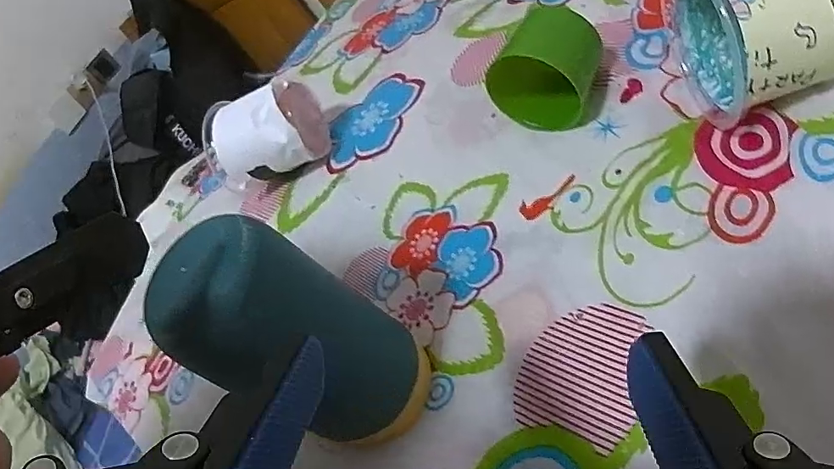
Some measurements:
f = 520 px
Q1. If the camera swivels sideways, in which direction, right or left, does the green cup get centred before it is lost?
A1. Right

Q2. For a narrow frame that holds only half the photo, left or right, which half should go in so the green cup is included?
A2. Right

